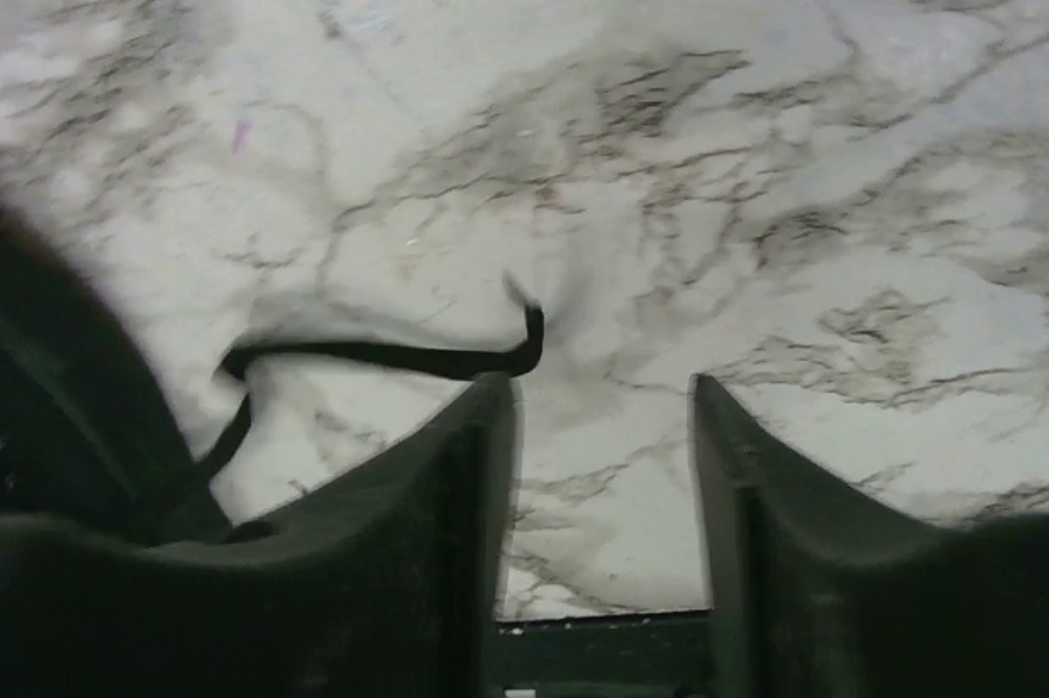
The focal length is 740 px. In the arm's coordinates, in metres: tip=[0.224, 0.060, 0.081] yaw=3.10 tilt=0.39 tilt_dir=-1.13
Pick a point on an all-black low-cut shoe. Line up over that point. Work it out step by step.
All-black low-cut shoe: pixel (41, 431)
Where the gripper would land: (660, 233)
Error right in the picture: about -0.216 m
Error up in the picture: about -0.077 m
Picture right, in the arm's axes = (cos(yaw), sin(yaw)) = (cos(3.10), sin(3.10)) = (-0.999, 0.042)
Picture up, in the arm's axes = (-sin(yaw), cos(yaw)) = (-0.042, -0.999)
Move = error right * picture right + error up * picture up = -0.216 * (-0.999, 0.042) + (-0.077) * (-0.042, -0.999) = (0.219, 0.068) m
Goal = tip + move = (0.224, 0.060) + (0.219, 0.068) = (0.443, 0.128) m
Distance to move = sqrt(0.219^2 + 0.068^2) = 0.229 m
Lined up to begin with (within 0.02 m)? 0.229 >= 0.02, so no
